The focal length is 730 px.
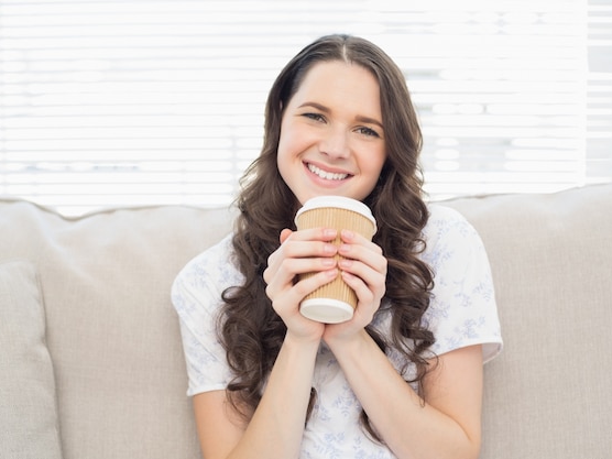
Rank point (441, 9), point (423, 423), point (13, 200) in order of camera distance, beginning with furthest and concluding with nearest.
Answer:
point (441, 9)
point (13, 200)
point (423, 423)

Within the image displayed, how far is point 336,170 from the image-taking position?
1.38 meters

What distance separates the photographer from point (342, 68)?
1422mm

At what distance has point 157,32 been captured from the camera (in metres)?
2.28

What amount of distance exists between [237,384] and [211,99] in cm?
117

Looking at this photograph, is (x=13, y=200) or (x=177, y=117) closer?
(x=13, y=200)

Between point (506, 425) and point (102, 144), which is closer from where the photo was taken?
point (506, 425)

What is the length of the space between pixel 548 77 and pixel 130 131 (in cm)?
132

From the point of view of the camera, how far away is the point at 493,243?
5.14 feet

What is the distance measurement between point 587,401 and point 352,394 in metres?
0.49

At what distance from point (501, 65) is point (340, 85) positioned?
1.04 metres

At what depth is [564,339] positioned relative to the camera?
1492 millimetres

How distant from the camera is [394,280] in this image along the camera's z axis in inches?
55.3

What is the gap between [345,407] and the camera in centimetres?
135

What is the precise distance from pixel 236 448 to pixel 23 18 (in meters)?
1.63

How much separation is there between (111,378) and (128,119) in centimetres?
107

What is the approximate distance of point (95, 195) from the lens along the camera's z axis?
236 centimetres

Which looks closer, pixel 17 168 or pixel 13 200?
pixel 13 200

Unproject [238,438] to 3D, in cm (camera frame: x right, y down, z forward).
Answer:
(-13, 40, 138)

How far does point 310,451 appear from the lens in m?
1.34

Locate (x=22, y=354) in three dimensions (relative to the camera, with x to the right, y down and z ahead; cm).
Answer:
(-55, 24, 140)

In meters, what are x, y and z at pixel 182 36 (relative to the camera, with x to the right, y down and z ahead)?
(-0.39, -0.60, 2.28)

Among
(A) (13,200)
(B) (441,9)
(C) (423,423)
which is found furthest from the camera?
(B) (441,9)
